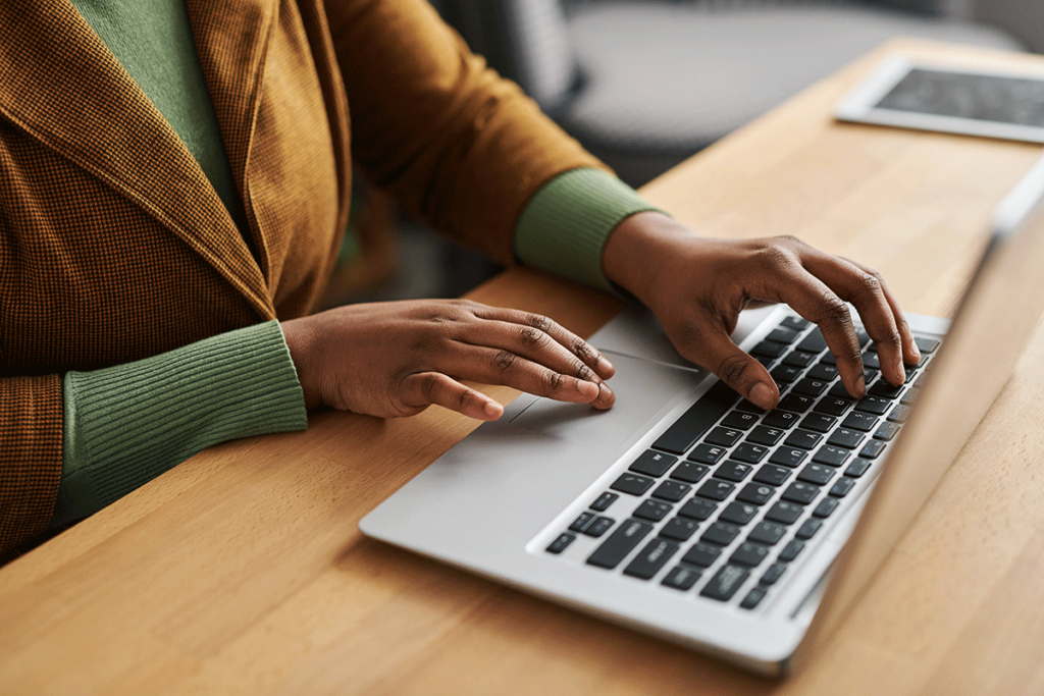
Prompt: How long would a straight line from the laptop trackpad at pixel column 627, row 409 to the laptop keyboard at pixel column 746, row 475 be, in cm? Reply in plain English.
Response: Between the laptop trackpad at pixel column 627, row 409 and the laptop keyboard at pixel column 746, row 475, the distance is 10.1 centimeters.

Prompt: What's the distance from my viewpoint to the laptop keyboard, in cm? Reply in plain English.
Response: The depth of the laptop keyboard is 72.2 centimeters.

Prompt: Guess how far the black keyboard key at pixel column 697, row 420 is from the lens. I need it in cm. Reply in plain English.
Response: From where the picture was taken, the black keyboard key at pixel column 697, row 420 is about 77.8 centimeters away.

